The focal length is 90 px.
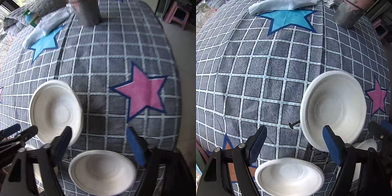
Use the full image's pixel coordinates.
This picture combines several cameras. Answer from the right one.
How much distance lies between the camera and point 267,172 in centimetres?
13.1

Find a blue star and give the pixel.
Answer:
(288, 18)

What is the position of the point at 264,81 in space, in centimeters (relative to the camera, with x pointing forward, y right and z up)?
(15.4, -5.1, 2.8)

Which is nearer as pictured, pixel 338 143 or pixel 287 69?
pixel 338 143

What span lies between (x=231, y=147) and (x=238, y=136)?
0.122ft

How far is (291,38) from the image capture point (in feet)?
0.530

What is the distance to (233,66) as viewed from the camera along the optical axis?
0.149m

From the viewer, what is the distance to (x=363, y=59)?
0.591 feet

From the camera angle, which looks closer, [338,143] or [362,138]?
[338,143]

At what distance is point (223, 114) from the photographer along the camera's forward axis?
0.141m

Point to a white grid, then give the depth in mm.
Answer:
(266, 72), 154 mm

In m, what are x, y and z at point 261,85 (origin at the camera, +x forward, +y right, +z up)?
(0.153, -0.056, 0.023)

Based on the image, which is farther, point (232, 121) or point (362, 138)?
point (362, 138)

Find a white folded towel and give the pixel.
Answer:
(281, 5)

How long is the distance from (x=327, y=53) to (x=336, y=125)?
0.149 m

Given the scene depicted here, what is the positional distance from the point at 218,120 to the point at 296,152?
0.564 feet

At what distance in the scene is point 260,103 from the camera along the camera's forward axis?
0.152 metres

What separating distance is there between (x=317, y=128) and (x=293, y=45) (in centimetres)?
16.2

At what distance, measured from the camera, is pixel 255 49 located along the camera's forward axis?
0.153 metres

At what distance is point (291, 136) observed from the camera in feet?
0.508
